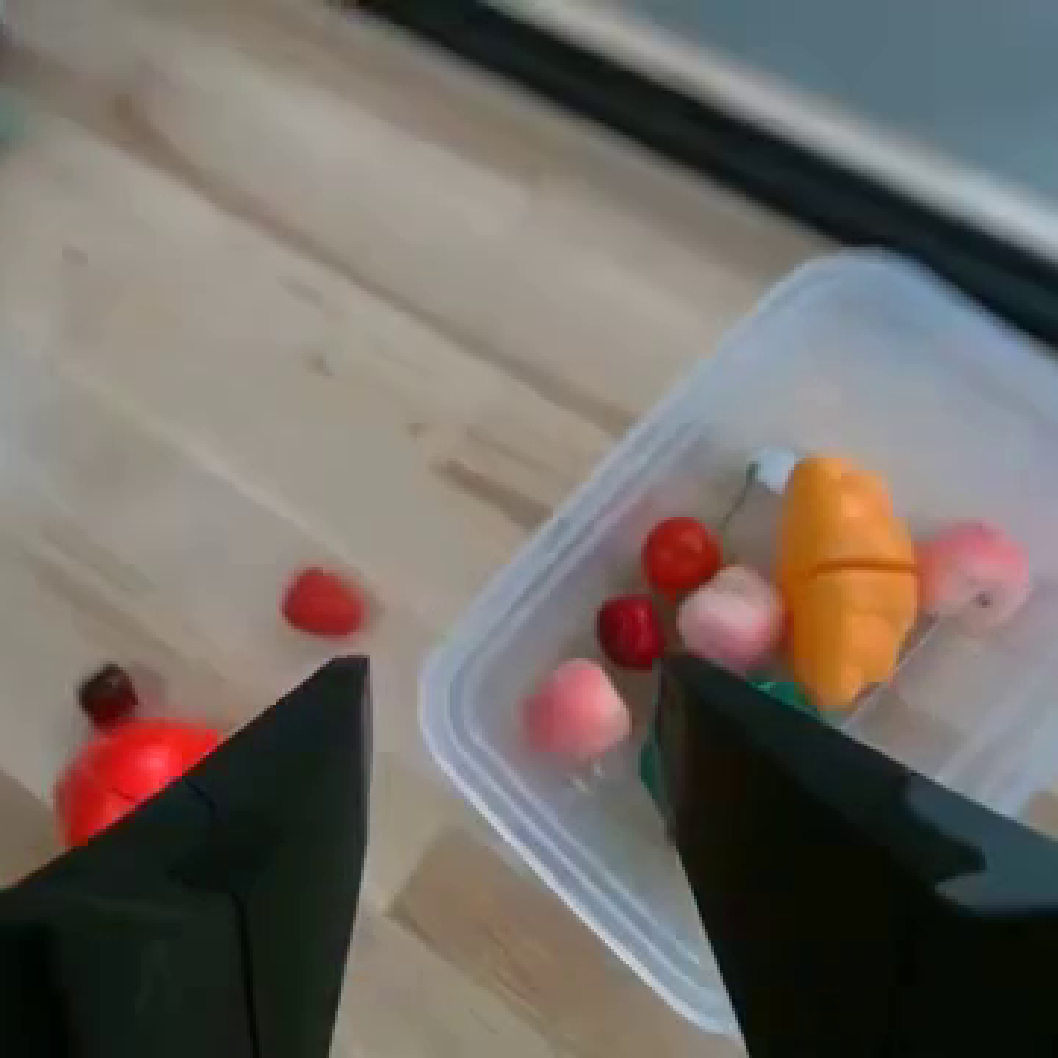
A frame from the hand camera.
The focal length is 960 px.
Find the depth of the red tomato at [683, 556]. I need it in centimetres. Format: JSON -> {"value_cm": 29.7}
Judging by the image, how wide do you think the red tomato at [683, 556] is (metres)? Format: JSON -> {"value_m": 0.025}
